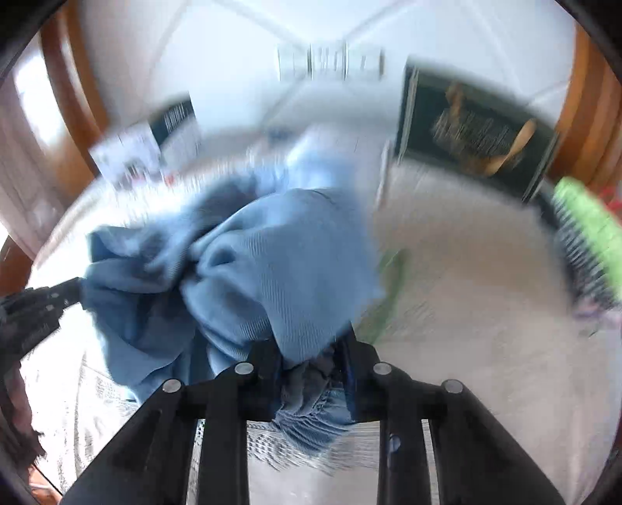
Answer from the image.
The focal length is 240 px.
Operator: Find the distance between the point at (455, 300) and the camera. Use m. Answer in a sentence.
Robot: The distance from the camera to the point at (455, 300) is 0.232 metres.
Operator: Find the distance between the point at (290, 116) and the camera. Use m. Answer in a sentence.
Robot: The distance from the camera to the point at (290, 116) is 0.599 metres.
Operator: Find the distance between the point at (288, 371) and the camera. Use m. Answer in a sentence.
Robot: The distance from the camera to the point at (288, 371) is 0.097 metres.
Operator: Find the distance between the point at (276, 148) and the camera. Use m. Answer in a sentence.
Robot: The distance from the camera to the point at (276, 148) is 0.421 metres.
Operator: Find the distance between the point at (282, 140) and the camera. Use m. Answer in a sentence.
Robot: The distance from the camera to the point at (282, 140) is 0.438 metres.
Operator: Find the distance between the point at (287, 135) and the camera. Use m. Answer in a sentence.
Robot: The distance from the camera to the point at (287, 135) is 0.451 metres.
